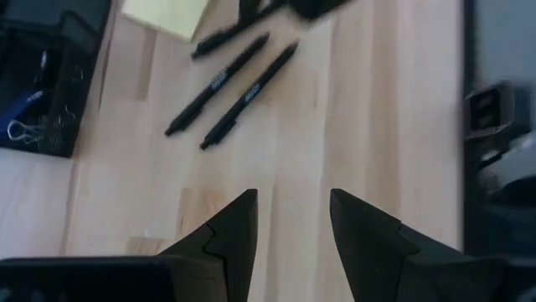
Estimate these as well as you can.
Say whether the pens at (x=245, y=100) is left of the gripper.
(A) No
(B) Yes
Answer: B
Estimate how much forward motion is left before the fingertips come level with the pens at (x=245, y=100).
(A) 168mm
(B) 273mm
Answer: A
